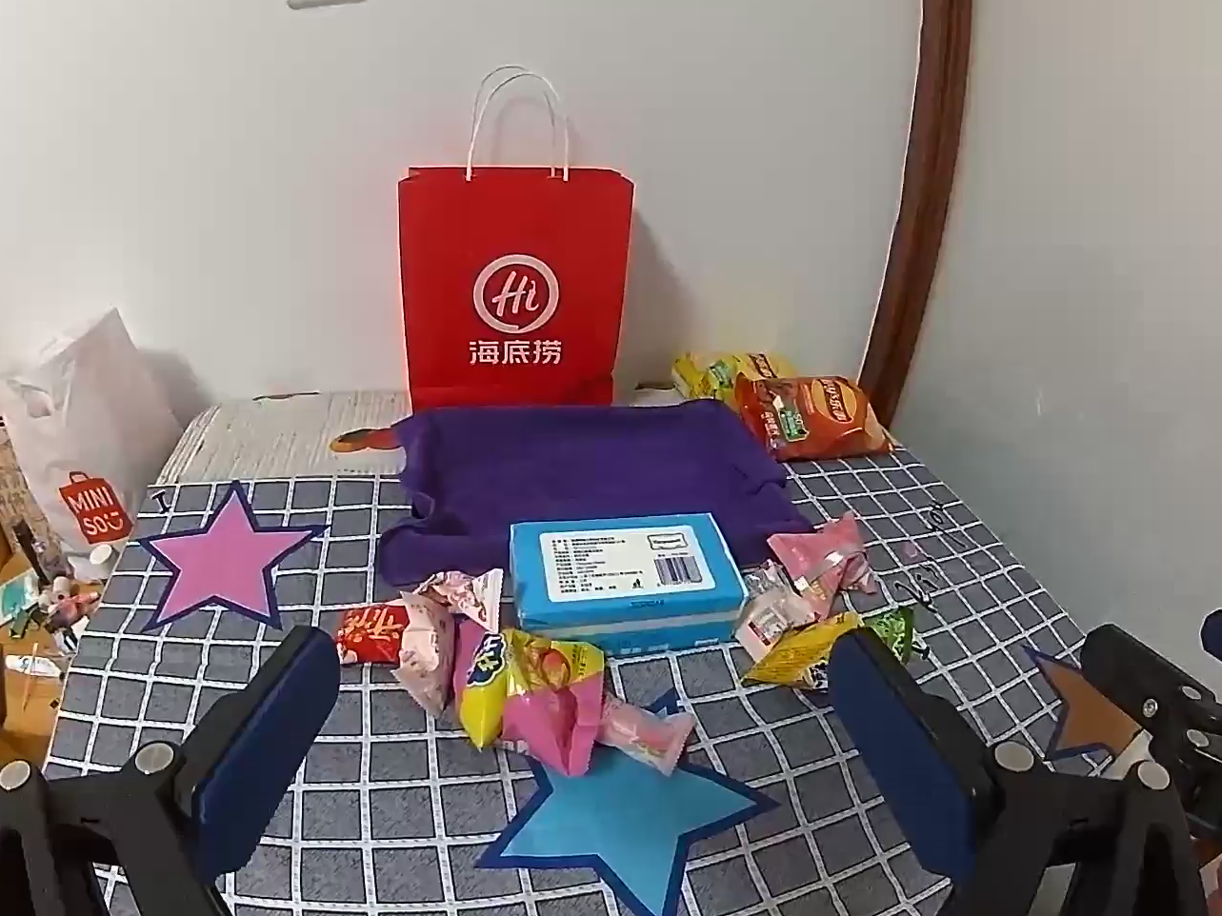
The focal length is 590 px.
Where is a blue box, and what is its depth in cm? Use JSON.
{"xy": [630, 583], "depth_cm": 38.7}
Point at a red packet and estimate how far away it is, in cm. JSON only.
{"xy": [370, 629], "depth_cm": 36.3}
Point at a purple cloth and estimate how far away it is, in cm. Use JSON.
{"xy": [481, 470], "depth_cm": 56.9}
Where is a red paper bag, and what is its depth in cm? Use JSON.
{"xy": [512, 260], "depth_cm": 54.2}
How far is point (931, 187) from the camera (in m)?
0.675
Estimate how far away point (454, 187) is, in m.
0.490
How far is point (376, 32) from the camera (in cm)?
47.0
